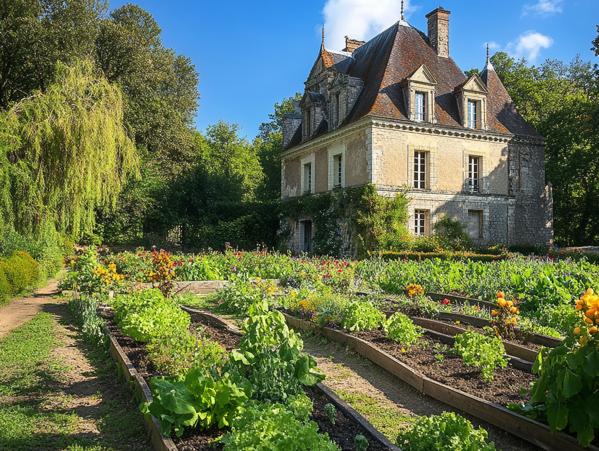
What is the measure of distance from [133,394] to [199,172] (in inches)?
846

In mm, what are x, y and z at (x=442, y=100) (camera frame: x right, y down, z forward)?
(6794, -5932, 20983)

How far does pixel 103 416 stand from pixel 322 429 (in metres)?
2.10

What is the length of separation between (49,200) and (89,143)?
1700 millimetres

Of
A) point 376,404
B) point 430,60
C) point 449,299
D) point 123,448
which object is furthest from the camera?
point 430,60

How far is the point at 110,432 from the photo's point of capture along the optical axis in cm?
373

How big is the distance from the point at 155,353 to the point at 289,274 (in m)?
6.61

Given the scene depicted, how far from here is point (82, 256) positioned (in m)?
11.2

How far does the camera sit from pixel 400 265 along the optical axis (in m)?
11.3

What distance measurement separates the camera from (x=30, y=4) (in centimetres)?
1950

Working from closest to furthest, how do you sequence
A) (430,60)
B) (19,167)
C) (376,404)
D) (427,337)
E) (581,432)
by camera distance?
(581,432)
(376,404)
(427,337)
(19,167)
(430,60)

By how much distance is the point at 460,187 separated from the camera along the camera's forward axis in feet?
67.1

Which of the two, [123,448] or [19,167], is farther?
[19,167]

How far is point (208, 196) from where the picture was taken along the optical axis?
24933 millimetres

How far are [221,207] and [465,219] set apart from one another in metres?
12.7

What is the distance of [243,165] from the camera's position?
135ft

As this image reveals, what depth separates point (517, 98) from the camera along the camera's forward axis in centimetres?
2817

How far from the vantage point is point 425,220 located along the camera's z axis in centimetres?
1985

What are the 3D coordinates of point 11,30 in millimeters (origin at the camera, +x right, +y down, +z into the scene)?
(-12430, -8435, 19541)

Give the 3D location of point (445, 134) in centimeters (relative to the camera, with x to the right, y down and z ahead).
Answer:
(667, -414, 2020)

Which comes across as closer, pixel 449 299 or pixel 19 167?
pixel 449 299

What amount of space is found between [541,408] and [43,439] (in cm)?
392

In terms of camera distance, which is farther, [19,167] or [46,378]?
[19,167]
